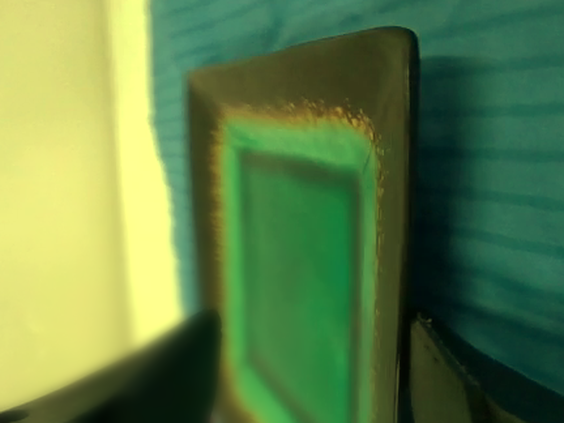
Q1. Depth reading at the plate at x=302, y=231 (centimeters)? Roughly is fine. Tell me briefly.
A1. The camera is separated from the plate at x=302, y=231 by 20 centimetres.

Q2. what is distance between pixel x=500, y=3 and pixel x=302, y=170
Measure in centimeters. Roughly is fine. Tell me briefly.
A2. The real-world distance between pixel x=500, y=3 and pixel x=302, y=170 is approximately 9 centimetres.

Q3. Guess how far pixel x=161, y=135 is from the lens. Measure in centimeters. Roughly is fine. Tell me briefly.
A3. From the viewpoint of this photo, pixel x=161, y=135 is 39 centimetres away.

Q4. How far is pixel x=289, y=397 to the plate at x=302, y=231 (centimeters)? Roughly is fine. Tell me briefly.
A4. The 3D distance between pixel x=289, y=397 and the plate at x=302, y=231 comes to 8 centimetres.

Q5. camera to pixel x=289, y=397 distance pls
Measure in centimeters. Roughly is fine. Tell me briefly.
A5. From where the picture was taken, pixel x=289, y=397 is about 22 centimetres away.

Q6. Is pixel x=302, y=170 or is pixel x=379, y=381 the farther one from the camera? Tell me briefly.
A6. Of pixel x=302, y=170 and pixel x=379, y=381, the camera is farther from pixel x=302, y=170.

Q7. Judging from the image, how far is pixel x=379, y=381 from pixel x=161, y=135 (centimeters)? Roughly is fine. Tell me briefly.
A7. In the real scene, pixel x=379, y=381 and pixel x=161, y=135 are separated by 29 centimetres, point to point.

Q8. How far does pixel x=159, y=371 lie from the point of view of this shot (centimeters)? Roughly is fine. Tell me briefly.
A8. The distance between the lens and pixel x=159, y=371 is 10 centimetres.

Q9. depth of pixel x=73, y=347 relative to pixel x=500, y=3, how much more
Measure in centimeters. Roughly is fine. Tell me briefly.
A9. The extra depth of pixel x=73, y=347 over pixel x=500, y=3 is 58 centimetres.

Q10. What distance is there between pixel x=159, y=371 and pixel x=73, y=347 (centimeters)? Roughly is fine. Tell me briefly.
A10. The estimated distance from pixel x=73, y=347 to pixel x=159, y=371 is 68 centimetres.

